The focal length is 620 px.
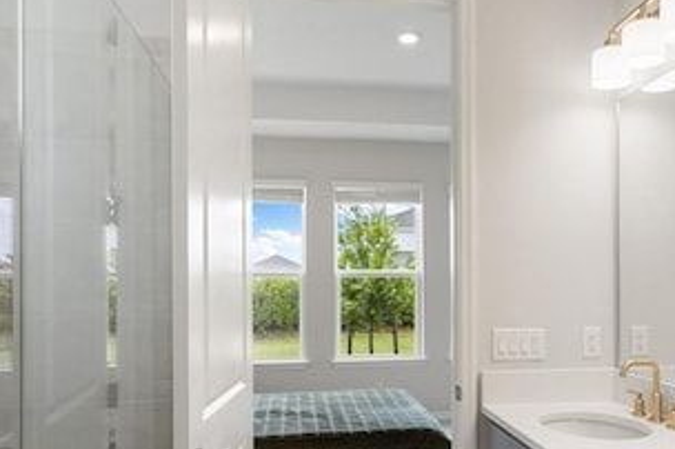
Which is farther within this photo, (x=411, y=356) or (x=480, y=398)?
(x=411, y=356)

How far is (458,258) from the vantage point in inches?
89.3

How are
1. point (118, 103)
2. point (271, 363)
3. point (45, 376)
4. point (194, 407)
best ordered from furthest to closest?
point (271, 363), point (118, 103), point (45, 376), point (194, 407)

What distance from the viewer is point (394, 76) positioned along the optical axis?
4.70 meters

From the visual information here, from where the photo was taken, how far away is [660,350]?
6.68 feet

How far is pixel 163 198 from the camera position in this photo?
2.10m

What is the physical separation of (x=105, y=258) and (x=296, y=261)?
3.94m

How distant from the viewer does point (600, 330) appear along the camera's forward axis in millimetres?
2270

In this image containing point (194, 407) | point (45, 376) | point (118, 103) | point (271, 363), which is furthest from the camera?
point (271, 363)

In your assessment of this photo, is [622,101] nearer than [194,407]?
No

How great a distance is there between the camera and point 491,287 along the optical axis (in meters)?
2.26

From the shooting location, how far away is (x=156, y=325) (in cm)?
205

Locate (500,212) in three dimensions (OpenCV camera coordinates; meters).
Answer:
(0.62, -0.04, 2.29)

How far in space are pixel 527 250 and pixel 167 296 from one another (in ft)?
4.24

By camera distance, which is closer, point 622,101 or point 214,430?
point 214,430

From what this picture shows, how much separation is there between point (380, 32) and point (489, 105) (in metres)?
1.71

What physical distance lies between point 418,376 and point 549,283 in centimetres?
356

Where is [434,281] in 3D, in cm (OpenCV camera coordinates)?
(94, 55, 578)

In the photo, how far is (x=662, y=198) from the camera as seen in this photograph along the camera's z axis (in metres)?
2.11

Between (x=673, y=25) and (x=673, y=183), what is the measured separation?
0.53m

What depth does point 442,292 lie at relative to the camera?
5.79 meters

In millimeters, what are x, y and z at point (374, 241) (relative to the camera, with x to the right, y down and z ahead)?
(372, 176, 5835)

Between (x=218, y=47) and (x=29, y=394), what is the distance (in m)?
0.99
